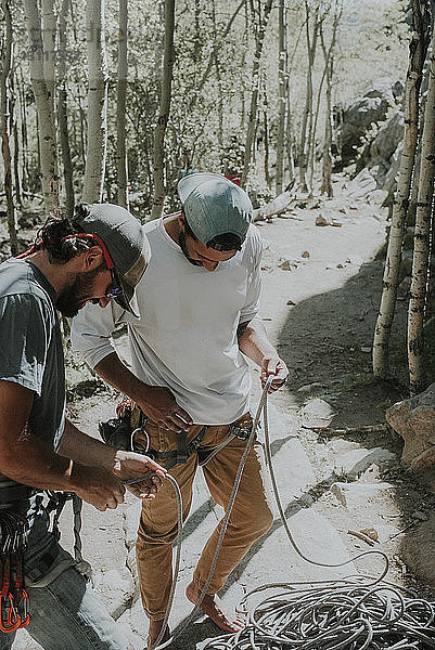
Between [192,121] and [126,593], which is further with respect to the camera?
[192,121]

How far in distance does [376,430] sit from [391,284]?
4.35 ft

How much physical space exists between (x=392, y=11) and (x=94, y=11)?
69.8ft

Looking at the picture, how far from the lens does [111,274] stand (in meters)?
2.21

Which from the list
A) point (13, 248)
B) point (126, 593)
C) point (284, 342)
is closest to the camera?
point (126, 593)

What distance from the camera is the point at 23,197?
1961 cm

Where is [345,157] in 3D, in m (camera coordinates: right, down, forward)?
(5.16, -6.75, 28.98)

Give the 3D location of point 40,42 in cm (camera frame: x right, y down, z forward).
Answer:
(-163, -261, 665)

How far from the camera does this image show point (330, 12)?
19.9 meters

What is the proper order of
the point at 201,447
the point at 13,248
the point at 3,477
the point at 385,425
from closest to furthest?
the point at 3,477, the point at 201,447, the point at 385,425, the point at 13,248

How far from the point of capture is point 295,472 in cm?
507

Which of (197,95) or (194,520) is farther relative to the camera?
(197,95)

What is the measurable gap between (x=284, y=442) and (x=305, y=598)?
2132 mm

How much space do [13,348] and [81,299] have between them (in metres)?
0.34

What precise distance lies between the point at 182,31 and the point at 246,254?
11.3m

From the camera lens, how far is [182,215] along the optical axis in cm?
278

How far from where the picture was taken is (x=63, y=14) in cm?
1161

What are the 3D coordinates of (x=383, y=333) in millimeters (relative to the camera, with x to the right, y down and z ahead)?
(1492, 73, 6465)

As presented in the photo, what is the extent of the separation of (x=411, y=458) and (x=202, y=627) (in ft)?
7.01

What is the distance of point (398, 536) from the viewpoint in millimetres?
4301

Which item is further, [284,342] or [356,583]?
[284,342]

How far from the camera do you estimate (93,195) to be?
6270 millimetres

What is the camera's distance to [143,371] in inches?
116
